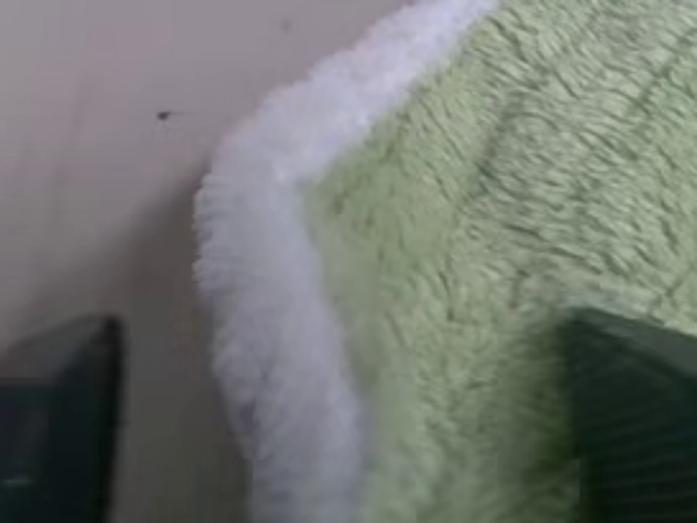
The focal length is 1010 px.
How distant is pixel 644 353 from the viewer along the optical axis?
8.6 centimetres

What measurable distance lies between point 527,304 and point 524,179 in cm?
1.5

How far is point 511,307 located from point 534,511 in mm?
21

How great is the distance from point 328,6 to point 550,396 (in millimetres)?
61

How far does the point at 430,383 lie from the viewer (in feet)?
0.321

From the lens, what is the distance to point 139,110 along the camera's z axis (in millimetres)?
128

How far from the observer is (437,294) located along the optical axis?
103 millimetres

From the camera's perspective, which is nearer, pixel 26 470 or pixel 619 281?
pixel 26 470

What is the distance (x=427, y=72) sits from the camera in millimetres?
120

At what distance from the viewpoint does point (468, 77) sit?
11.9 centimetres

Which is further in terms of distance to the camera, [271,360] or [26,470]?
[271,360]

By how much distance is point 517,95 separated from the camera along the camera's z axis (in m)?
0.117

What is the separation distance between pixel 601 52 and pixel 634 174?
17 mm

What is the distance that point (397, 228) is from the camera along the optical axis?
10.7 cm

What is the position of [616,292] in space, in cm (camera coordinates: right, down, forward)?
(2.7, 0.3, 10.4)

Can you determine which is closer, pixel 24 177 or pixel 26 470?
pixel 26 470

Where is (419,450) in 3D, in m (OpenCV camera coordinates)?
(0.006, 0.017, 0.094)

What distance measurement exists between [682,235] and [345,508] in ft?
0.151

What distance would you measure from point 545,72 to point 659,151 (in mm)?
16

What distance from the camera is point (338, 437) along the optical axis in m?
0.093

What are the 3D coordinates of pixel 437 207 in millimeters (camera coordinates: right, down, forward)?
(9, -6, 109)
